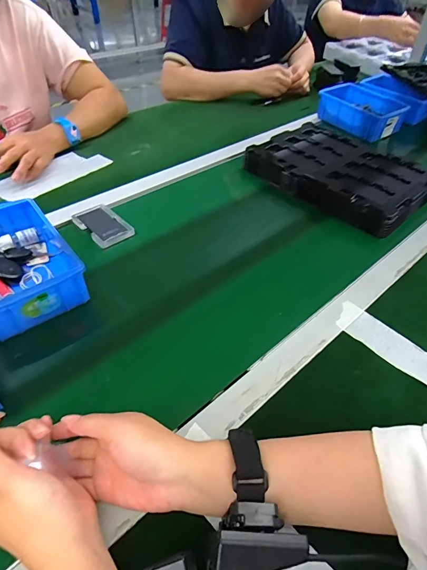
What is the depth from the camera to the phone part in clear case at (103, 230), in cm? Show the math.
Edge pixels: (72, 218), (135, 233)
True size parallel to the image plane ≈ 10.6 cm
Size in the image = √((135 − 72)² + (233 − 218)²) = 65 px
Focal length ≈ 360 px
Distance = focal length × true size ÷ size in the image = 360 × 10.6 ÷ 65 = 58.7 cm
